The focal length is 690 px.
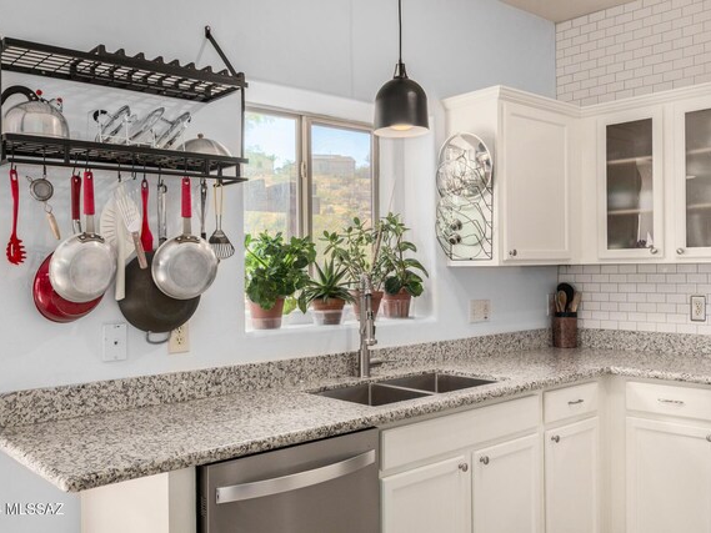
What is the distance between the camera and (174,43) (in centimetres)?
234

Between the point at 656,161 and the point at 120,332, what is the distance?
8.29ft

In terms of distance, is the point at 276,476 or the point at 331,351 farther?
the point at 331,351

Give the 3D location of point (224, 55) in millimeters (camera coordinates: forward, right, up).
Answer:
(2444, -464, 747)

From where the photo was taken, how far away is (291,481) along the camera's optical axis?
182 centimetres

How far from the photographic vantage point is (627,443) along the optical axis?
3030 mm

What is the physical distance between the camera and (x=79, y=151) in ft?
6.60

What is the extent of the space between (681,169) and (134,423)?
2622 mm

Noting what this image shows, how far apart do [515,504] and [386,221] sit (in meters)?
1.35

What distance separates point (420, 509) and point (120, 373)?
1064 mm

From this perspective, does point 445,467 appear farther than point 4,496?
Yes

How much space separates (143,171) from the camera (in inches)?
84.3

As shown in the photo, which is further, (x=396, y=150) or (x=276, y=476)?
(x=396, y=150)

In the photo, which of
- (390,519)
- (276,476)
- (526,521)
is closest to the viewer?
(276,476)

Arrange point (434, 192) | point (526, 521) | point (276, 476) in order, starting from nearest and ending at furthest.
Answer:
1. point (276, 476)
2. point (526, 521)
3. point (434, 192)

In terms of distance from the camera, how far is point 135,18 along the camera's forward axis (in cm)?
224

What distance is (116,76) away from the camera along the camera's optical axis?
6.90 ft

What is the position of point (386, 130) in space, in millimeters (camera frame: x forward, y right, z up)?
(2453, 111, 484)

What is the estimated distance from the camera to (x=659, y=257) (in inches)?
128

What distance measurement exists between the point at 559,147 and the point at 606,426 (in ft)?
4.43

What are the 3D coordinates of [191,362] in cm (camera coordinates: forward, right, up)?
(236, -56, -33)

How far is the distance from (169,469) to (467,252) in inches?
76.5

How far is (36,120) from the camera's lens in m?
1.84
